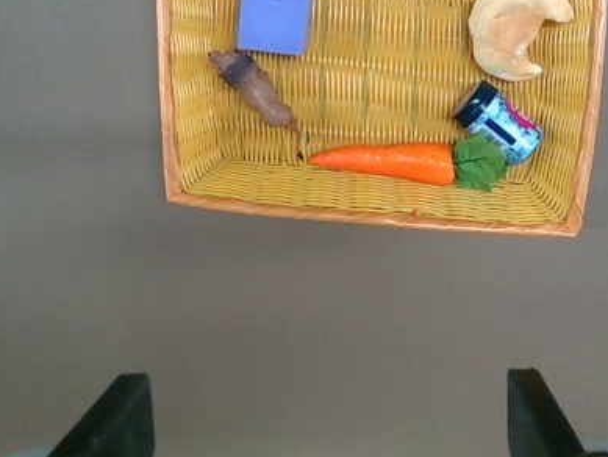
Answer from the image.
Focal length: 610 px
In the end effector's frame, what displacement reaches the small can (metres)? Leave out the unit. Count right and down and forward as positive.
[+0.119, -0.055, +0.407]
